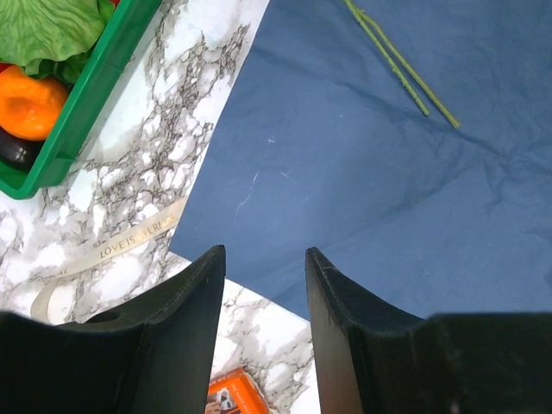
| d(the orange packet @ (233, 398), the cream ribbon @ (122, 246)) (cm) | 23.6 |
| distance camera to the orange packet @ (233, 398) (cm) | 40.6 |
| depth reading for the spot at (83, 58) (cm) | 36.6 |
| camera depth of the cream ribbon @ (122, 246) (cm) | 43.6 |
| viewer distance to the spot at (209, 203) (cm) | 41.6 |
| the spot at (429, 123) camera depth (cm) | 37.7 |
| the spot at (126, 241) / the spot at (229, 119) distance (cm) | 20.6 |
